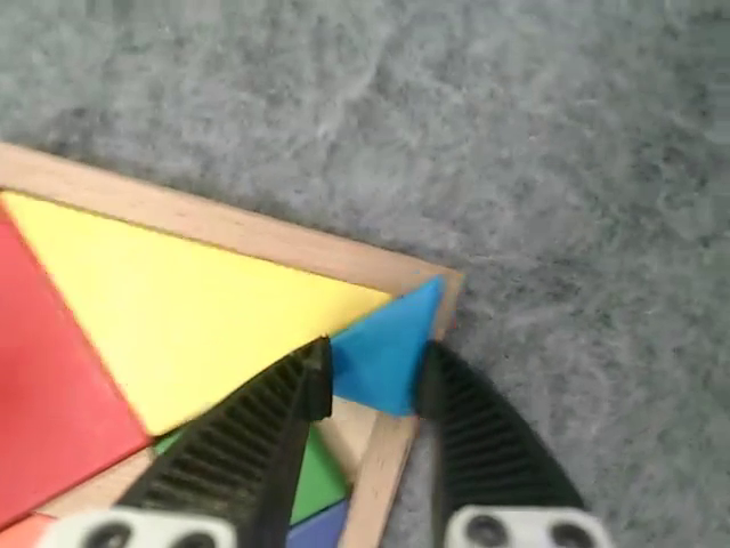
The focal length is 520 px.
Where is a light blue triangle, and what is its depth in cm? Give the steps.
Position in the image: (388, 340)
Opposite edges: (346, 329), (426, 348)
Size in pixels = sqrt((426 - 346)^2 + (348 - 329)^2) = 82 px
Real size ≈ 2.0 cm
Depth = focal length * real size / size in pixels = 520 * 2.0 / 82 = 12.7 cm
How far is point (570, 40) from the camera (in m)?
0.124
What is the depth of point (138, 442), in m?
0.128
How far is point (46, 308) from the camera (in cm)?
12.4
